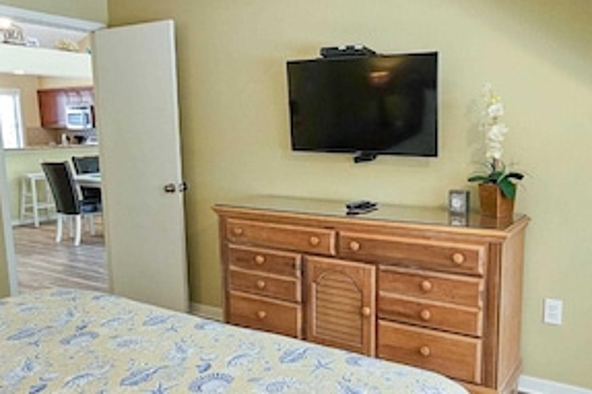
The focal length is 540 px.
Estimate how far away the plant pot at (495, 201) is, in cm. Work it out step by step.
Edges: (497, 185), (497, 223)
Real size ≈ 16.9 cm
Size in the image = 223 - 185 = 38 px
Depth = focal length · real size / size in the image = 540 · 16.9 / 38 = 240.2 cm
